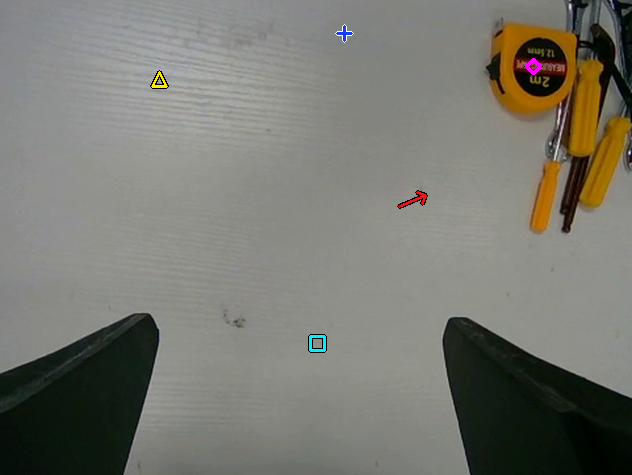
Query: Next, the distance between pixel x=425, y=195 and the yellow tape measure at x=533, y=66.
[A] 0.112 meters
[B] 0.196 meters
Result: [A] 0.112 meters
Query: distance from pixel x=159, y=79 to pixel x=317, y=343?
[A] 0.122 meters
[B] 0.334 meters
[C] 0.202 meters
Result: [C] 0.202 meters
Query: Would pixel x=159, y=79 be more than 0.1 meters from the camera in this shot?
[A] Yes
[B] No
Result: [A] Yes
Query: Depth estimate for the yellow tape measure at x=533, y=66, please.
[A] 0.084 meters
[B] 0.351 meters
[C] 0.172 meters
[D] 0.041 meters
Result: [B] 0.351 meters
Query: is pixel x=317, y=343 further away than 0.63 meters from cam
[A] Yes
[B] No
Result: [B] No
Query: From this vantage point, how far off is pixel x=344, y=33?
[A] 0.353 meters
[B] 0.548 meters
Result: [A] 0.353 meters
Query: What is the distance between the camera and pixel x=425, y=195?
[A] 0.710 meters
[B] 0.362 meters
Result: [B] 0.362 meters
